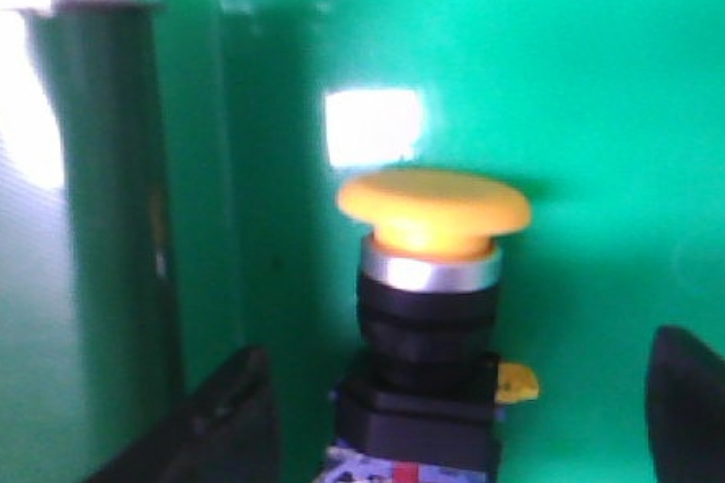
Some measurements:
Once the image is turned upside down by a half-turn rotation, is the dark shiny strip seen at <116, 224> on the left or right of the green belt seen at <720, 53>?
Right

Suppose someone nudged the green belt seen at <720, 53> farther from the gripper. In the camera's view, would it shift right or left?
Right

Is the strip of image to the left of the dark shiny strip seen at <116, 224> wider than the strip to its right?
No

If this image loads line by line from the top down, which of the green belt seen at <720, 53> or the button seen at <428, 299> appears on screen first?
The green belt

